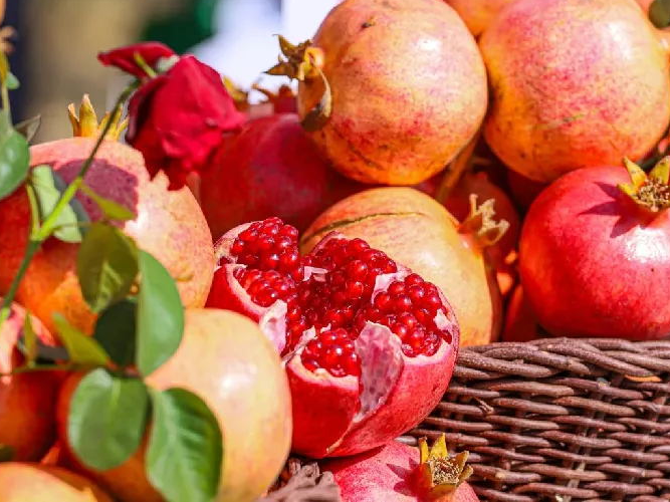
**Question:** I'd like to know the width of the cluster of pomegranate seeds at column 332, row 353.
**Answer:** 2.3 cm

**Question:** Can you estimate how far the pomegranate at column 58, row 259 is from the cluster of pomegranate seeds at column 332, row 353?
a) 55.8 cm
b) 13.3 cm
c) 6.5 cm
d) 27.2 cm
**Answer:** b) 13.3 cm

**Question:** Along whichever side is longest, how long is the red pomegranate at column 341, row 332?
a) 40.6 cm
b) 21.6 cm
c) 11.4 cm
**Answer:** c) 11.4 cm

